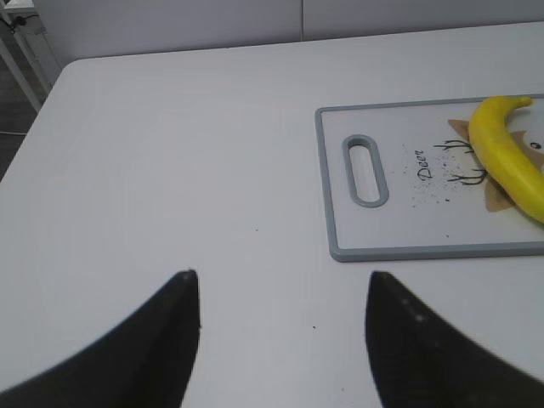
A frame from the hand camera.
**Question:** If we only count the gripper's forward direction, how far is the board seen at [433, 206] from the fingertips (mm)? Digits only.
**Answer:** 295

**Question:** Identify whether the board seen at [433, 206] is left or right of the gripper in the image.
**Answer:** right

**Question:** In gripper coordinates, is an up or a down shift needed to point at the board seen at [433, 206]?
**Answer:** down

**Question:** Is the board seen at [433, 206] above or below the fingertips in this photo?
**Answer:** above

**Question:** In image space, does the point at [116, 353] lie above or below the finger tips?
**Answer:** below

